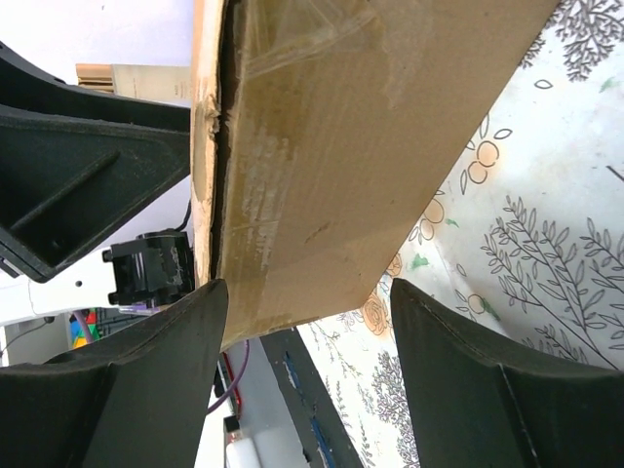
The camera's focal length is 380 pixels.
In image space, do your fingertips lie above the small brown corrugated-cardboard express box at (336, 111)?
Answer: No.
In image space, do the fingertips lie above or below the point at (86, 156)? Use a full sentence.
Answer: The fingertips appear below the point at (86, 156) in the image.
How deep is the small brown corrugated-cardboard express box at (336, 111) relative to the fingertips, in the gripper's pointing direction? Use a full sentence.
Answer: Measured along the approach axis, the fingertips are short of the small brown corrugated-cardboard express box at (336, 111) by 18 mm.
